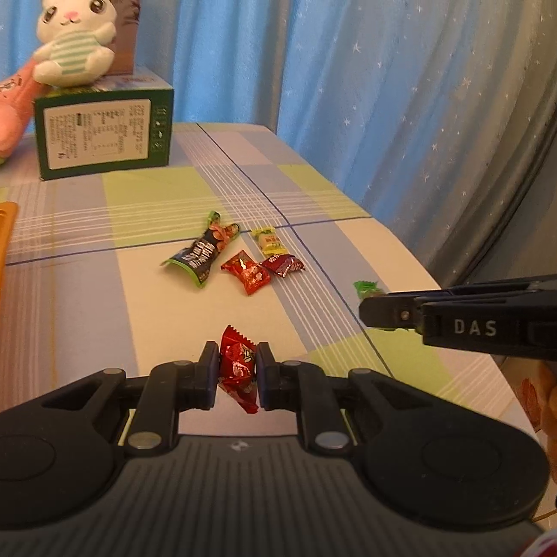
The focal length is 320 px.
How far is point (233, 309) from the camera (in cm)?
30.1
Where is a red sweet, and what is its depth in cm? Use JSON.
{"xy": [247, 272], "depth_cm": 31.9}
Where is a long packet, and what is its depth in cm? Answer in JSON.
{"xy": [205, 255], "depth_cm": 32.5}
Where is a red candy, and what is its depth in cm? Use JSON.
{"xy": [238, 369], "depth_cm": 13.6}
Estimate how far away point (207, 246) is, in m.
0.33
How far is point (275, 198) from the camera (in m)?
0.46
